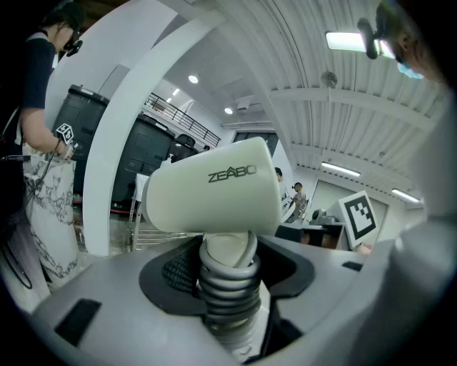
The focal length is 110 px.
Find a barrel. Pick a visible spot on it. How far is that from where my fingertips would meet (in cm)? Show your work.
Where the fingertips would meet: at (235, 232), depth ≈ 11.0 cm
Barrel: at (213, 189), depth ≈ 8.1 cm
Ahead = object depth - fingertip depth = 8.1 - 11.0 = -2.9 cm
Right of the fingertips ≈ -1.9 cm
Down from the fingertips ≈ -4.8 cm
Total distance = √(ahead² + right² + down²) = √((-2.9)² + (-1.9)² + (-4.8)²) = 5.9 cm
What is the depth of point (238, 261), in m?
0.074
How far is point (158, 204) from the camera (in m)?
0.095
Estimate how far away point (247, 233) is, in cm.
8.7
